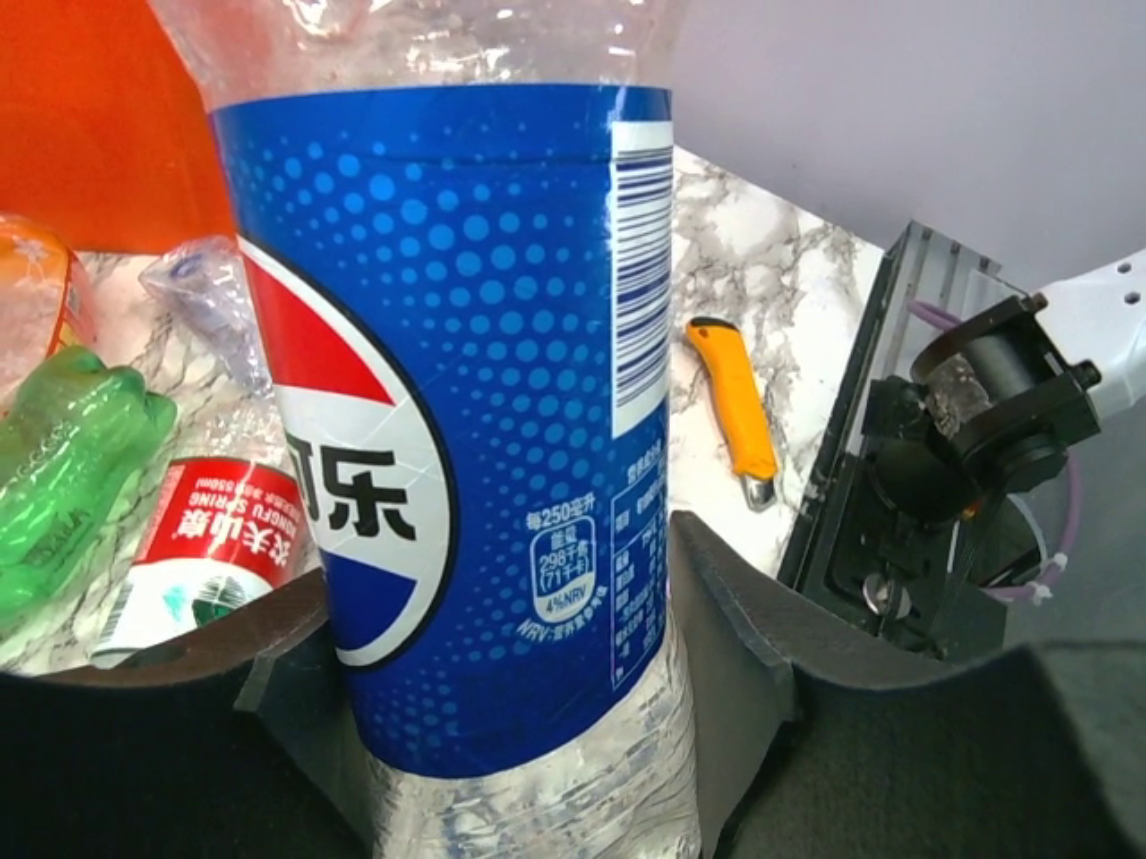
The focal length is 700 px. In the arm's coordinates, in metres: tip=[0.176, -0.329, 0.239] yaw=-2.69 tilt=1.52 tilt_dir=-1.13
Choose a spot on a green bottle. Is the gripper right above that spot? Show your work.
Green bottle: at (85, 425)
Going straight down, the gripper lands at: (547, 526)
Error right in the picture ≈ -0.185 m
Error up in the picture ≈ 0.119 m
Picture right, in the arm's axes = (cos(yaw), sin(yaw)) = (cos(-2.69), sin(-2.69)) = (-0.900, -0.436)
Picture up, in the arm's axes = (-sin(yaw), cos(yaw)) = (0.436, -0.900)
Move = error right × picture right + error up × picture up = -0.185 × (-0.900, -0.436) + 0.119 × (0.436, -0.900) = (0.218, -0.026) m
Goal = tip + move = (0.176, -0.329) + (0.218, -0.026) = (0.394, -0.355) m
Length of the move = √(0.218² + (-0.026)²) = 0.220 m
Lined up (within 0.02 m)? 0.220 ≥ 0.02, so no
